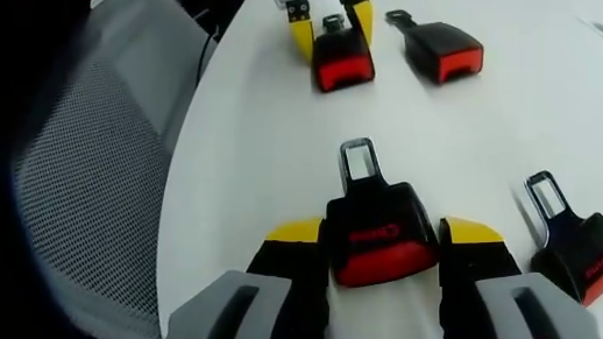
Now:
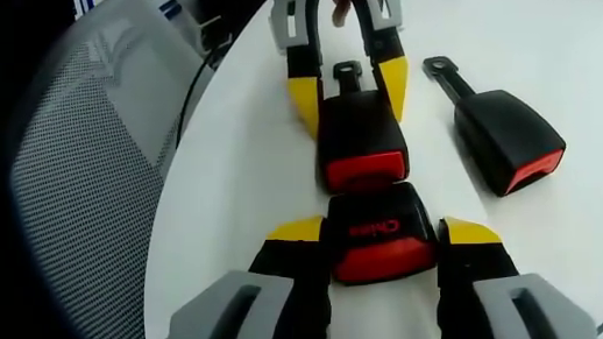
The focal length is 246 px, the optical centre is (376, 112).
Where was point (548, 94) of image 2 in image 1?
[487, 30]
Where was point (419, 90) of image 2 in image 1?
[384, 34]
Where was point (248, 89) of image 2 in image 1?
[251, 47]
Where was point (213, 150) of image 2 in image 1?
[227, 87]
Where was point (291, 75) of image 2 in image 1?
[291, 20]
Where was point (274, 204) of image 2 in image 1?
[277, 106]
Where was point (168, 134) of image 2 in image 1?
[183, 90]
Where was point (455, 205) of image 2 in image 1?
[405, 91]
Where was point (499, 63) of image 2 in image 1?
[448, 12]
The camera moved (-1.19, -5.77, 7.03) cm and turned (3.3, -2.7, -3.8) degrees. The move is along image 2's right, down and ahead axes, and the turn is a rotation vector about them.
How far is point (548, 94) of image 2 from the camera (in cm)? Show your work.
Match in image 1: (487, 30)
Lens distortion: too large to triangulate
Depth ≈ 19.2 cm
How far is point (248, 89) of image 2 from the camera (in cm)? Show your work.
Match in image 1: (251, 47)
Lens distortion: too large to triangulate
Depth ≈ 24.8 cm
